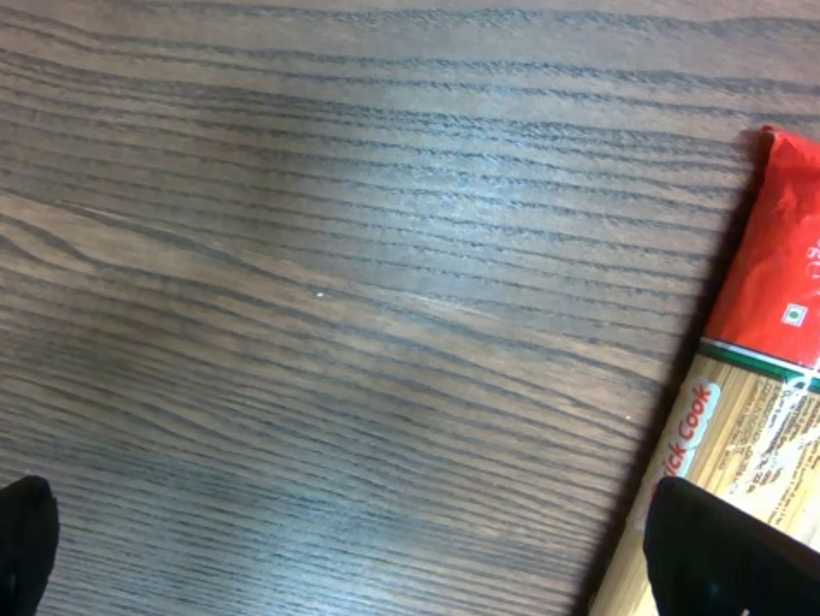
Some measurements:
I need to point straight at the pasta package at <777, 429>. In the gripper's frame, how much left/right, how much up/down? Right 13.0 centimetres and down 3.1 centimetres
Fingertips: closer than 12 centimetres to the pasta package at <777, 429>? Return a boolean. False
